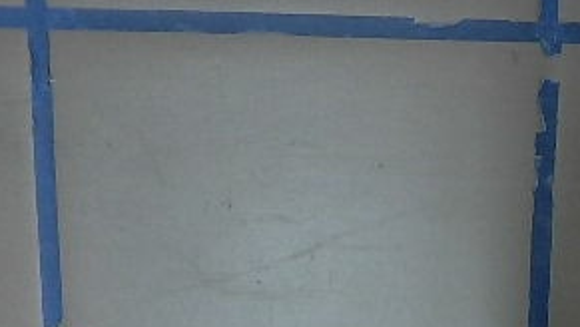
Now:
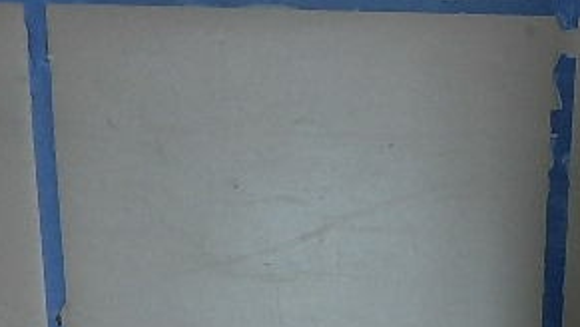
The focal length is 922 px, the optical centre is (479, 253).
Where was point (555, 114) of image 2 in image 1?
[539, 137]
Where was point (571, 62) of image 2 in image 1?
[554, 87]
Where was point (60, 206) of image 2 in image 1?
[59, 225]
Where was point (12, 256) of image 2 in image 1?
[11, 274]
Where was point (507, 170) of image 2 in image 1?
[493, 190]
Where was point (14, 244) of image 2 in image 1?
[13, 262]
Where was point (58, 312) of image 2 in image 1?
out of view
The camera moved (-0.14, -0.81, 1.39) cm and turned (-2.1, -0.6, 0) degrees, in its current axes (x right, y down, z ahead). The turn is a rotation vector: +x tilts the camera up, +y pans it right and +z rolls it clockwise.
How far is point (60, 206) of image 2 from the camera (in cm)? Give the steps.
Match in image 1: (59, 225)
Lens distortion: small
With the camera's turn undone = (59, 225) rotated by (2.1, 0.6, 0) degrees = (70, 191)
Parallax in y = 191 - 206 = -15 px
Pixels from centre = 191 - 253 = -62 px
Depth = (focal length * move down - pixels from centre * move ahead) / parallax = (922 * (-0.81) - (-62) * 1.39) / (-15) = (-746.82 - (-86.18)) / (-15) = -660.64 / (-15) = 44.0 cm
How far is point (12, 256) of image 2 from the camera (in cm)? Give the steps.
Match in image 1: (11, 274)
Lens distortion: small
With the camera's turn undone = (11, 274) rotated by (2.1, 0.6, 0) degrees = (23, 240)
Parallax in y = 240 - 256 = -16 px
Pixels from centre = 240 - 253 = -13 px
Depth = (focal length * move down - pixels from centre * move ahead) / parallax = (922 * (-0.81) - (-13) * 1.39) / (-16) = (-746.82 - (-18.07)) / (-16) = -728.75 / (-16) = 45.5 cm
